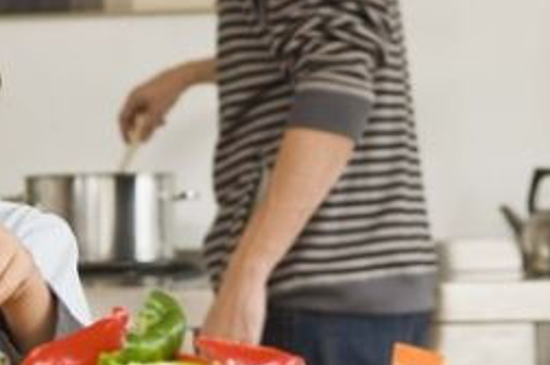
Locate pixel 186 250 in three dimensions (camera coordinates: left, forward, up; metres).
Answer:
(0.15, 2.76, -0.11)

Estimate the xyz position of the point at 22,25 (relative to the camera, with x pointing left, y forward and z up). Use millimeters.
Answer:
(435, 2809, 271)

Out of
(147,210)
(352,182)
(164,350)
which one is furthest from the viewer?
(147,210)

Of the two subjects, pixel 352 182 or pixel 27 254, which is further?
pixel 352 182

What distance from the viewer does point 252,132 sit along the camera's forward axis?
2050 millimetres

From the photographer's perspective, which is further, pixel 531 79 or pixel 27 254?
pixel 531 79

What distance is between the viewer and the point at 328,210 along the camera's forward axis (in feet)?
6.57

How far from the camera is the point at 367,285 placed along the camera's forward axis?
1998 mm

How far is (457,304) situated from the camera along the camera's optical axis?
7.51 feet

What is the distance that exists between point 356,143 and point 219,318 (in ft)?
0.89

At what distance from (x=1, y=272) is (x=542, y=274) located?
142 centimetres

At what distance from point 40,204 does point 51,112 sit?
1.31ft

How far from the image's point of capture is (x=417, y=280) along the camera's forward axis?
2.03 metres

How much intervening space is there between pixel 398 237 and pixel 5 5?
105 cm

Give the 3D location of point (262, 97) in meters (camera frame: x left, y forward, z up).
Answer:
(0.01, 2.04, 0.11)

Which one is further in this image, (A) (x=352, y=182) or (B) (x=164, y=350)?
(A) (x=352, y=182)

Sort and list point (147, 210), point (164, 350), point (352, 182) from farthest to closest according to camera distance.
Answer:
point (147, 210) → point (352, 182) → point (164, 350)

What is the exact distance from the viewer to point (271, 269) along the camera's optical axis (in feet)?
6.40

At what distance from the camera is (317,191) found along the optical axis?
192cm

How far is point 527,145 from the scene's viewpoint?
2739mm

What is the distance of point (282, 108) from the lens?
2.02m

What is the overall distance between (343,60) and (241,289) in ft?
0.96

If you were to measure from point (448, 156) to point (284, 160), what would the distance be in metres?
0.86
